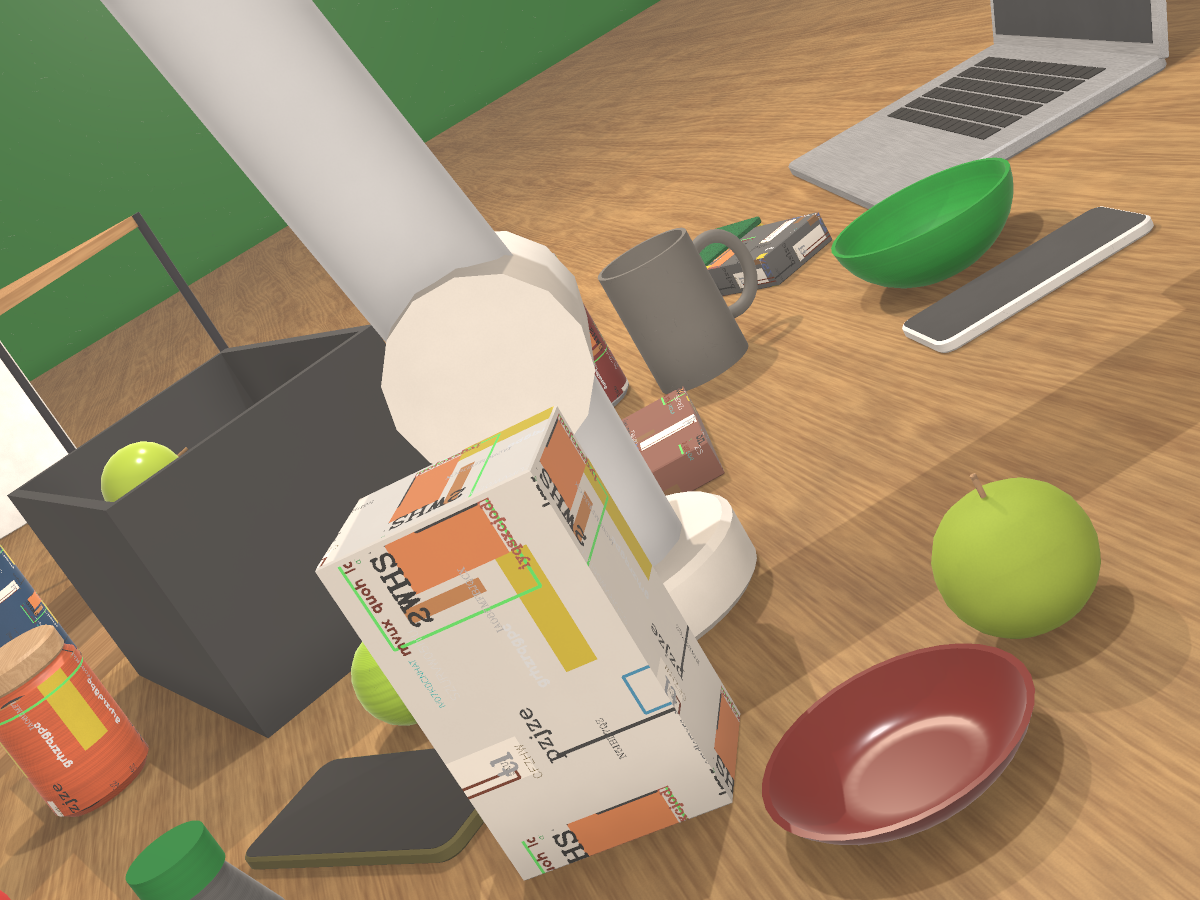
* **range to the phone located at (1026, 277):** 0.94m
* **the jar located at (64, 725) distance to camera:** 0.98m
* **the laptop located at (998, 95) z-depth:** 1.35m
